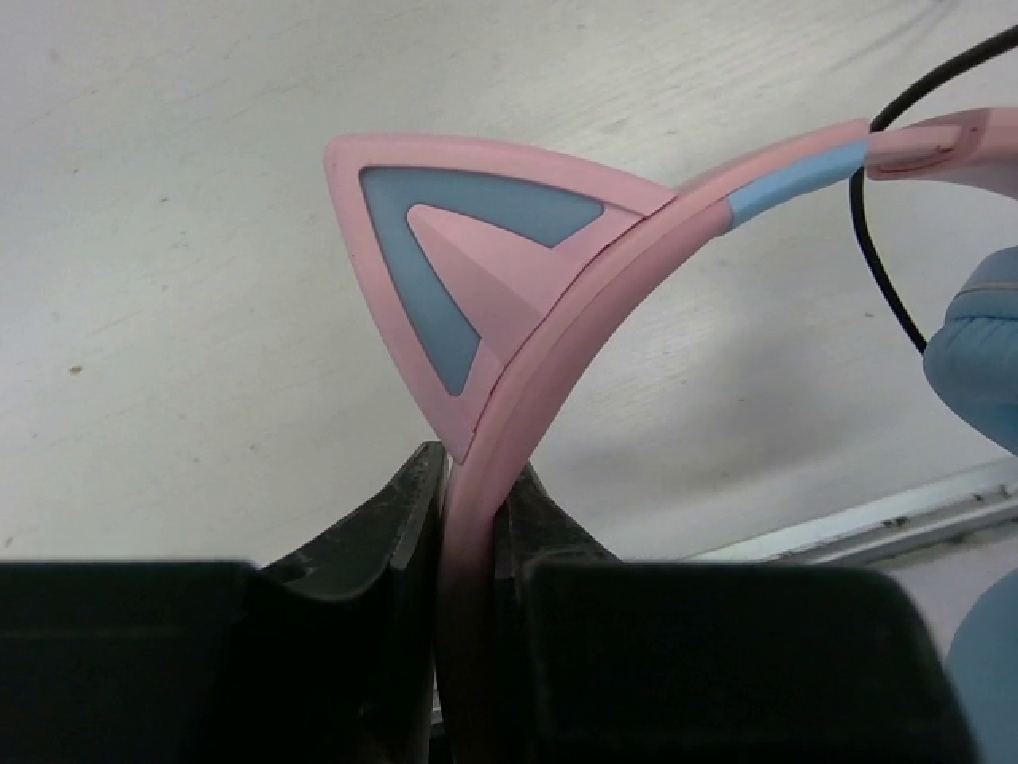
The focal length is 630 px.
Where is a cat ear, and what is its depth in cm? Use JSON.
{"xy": [468, 234], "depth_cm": 9.7}
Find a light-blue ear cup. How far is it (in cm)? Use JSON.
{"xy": [971, 358], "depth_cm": 12.3}
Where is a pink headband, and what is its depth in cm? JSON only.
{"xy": [543, 303], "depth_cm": 9.8}
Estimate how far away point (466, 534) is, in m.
0.102
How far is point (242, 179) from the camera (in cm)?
30.0
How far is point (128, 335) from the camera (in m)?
0.324
